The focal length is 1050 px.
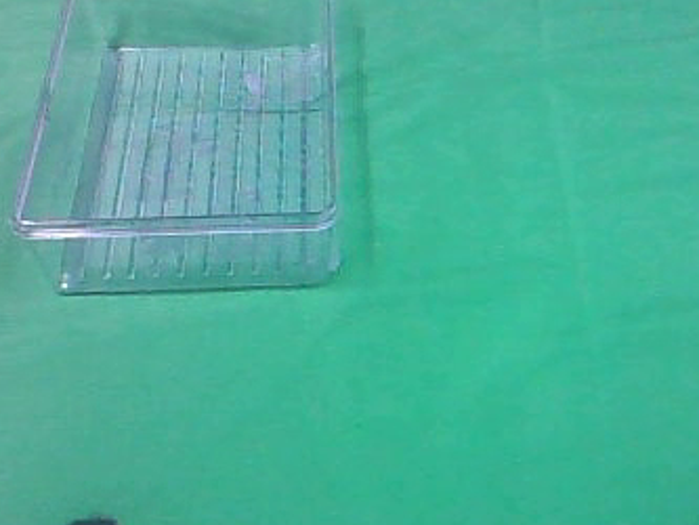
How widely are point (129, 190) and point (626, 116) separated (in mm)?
255

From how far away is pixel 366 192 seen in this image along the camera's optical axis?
0.510m

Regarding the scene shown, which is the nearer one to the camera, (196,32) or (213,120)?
(213,120)

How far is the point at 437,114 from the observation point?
54.8cm

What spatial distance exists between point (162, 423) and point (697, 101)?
325 mm

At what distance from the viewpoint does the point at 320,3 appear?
57.4cm

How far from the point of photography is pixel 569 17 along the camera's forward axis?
1.973 feet

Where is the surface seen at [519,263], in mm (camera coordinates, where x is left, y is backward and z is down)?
(-78, -477, 0)

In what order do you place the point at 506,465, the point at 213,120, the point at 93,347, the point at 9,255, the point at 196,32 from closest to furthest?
the point at 506,465, the point at 93,347, the point at 9,255, the point at 213,120, the point at 196,32

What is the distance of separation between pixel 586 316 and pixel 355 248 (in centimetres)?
10.9

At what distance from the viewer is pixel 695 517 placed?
1.269 ft

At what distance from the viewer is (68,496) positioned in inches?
15.81

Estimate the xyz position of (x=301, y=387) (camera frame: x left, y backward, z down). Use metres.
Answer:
(0.020, -0.433, 0.052)

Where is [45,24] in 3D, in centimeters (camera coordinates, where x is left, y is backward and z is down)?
(16.8, -60.2, -13.2)

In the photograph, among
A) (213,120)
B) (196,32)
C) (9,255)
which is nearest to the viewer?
(9,255)

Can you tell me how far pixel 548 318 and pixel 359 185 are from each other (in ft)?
0.387

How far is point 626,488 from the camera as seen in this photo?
0.396 m

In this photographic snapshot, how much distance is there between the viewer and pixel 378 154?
52.8cm

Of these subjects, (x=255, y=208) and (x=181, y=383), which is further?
(x=255, y=208)

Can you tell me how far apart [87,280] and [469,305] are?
0.548 ft

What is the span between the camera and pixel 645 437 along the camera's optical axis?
411mm

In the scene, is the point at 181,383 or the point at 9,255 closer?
the point at 181,383

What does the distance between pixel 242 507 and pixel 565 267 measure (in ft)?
0.601
